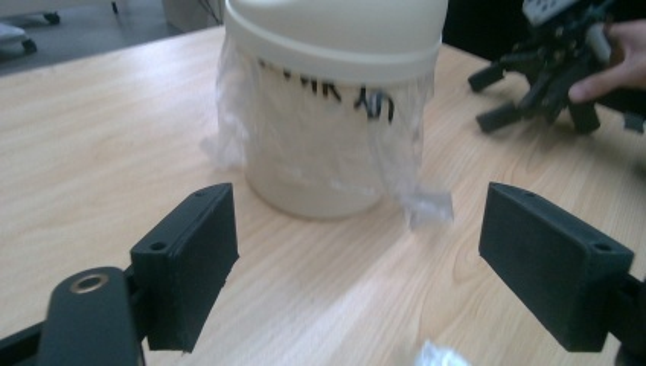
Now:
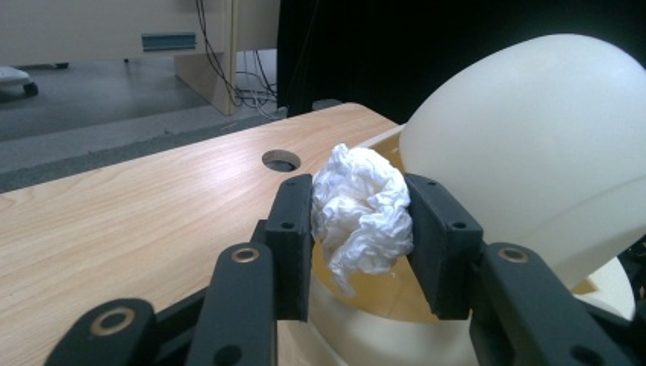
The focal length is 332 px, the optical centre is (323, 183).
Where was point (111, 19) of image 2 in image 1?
out of view
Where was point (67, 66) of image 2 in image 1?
[59, 21]
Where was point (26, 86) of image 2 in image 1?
[24, 43]
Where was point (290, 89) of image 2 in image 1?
hidden
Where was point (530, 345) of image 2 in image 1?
on the gripper
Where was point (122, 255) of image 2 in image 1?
[132, 103]
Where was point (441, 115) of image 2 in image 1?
out of view
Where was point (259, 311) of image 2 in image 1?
on the gripper
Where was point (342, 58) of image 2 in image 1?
out of view
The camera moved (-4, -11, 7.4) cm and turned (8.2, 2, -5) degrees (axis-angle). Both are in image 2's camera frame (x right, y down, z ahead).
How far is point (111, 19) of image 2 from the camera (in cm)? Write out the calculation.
Same point in image 1: out of view, so can't triangulate
Depth by eye ≈ 115.1 cm
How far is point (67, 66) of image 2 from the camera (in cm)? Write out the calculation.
Same point in image 1: (59, 21)
Lens distortion: small
Corrected for the turn = (59, 21) rotated by (-8.2, -2, 5) degrees = (70, 51)
Parallax in y = 51 − 66 = -15 px
Pixels from centre = 51 − 183 = -132 px
Depth = (focal length × move down − pixels from centre × move ahead) / parallax = (332 × (-11) − (-132) × 7.4) / (-15) = (-3652 − (-976.8)) / (-15) = -2675.2 / (-15) = 178.3 cm
